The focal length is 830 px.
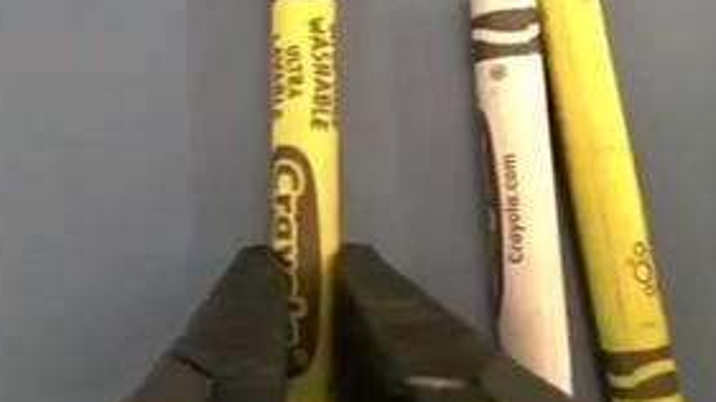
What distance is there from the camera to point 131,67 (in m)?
0.108

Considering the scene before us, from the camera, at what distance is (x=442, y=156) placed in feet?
0.385

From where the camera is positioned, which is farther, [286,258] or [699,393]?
[699,393]

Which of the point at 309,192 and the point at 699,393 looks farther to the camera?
the point at 699,393

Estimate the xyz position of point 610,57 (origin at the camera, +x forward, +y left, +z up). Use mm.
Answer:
(118, -33, 20)

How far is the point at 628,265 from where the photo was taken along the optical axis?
0.379 ft

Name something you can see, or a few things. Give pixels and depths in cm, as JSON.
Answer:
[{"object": "thin yellow-green crayon", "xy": [299, 110], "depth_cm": 10.4}, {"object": "white crayon", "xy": [515, 189], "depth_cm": 11.3}]

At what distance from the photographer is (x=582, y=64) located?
0.379 feet

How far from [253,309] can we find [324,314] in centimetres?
1.8

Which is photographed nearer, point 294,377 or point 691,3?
point 294,377

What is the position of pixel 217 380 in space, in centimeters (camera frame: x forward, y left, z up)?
(7.0, 1.2, -1.5)

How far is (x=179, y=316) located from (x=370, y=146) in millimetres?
35

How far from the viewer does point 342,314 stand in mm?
92

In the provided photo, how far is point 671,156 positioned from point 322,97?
0.052m

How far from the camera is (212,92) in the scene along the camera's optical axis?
0.363ft

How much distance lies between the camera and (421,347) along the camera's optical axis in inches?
3.11

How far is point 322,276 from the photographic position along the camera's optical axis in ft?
0.337

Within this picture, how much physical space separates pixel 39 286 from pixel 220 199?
2.6 cm
